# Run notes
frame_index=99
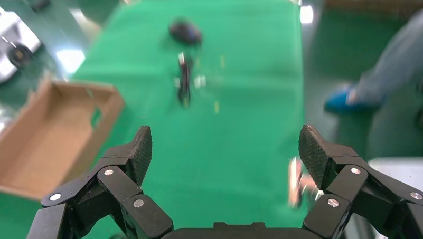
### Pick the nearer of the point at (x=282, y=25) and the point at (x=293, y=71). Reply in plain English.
Of the two, the point at (x=282, y=25) and the point at (x=293, y=71), the one nearest the camera is the point at (x=293, y=71).

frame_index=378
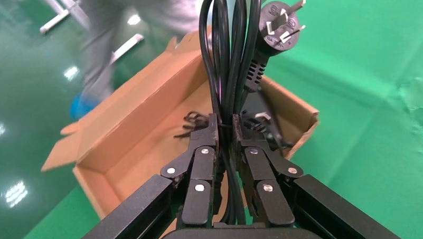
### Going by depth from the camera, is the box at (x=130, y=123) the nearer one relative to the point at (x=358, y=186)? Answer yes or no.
No.

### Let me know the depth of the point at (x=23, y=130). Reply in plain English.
Judging by eye, the point at (x=23, y=130) is 147.4 cm from the camera.

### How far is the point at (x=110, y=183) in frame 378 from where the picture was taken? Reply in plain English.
The depth of the point at (x=110, y=183) in frame 378 is 31.7 cm.

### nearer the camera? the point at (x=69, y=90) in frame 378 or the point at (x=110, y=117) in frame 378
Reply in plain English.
Of the point at (x=69, y=90) in frame 378 and the point at (x=110, y=117) in frame 378, the shallower in depth is the point at (x=110, y=117) in frame 378.

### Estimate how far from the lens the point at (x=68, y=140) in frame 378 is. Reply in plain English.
Judging by eye, the point at (x=68, y=140) in frame 378 is 37.2 cm from the camera.

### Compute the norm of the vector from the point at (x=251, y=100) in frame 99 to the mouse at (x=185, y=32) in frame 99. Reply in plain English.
Between the point at (x=251, y=100) in frame 99 and the mouse at (x=185, y=32) in frame 99, the distance is 26.4 cm.

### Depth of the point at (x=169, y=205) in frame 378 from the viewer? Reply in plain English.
Seen from the camera, the point at (x=169, y=205) in frame 378 lies at a depth of 10.1 cm.

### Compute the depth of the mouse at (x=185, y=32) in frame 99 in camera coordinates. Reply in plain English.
The estimated depth of the mouse at (x=185, y=32) in frame 99 from the camera is 60.4 cm.

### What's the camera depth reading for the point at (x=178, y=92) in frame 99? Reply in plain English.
The point at (x=178, y=92) in frame 99 appears at a camera distance of 53.1 cm.

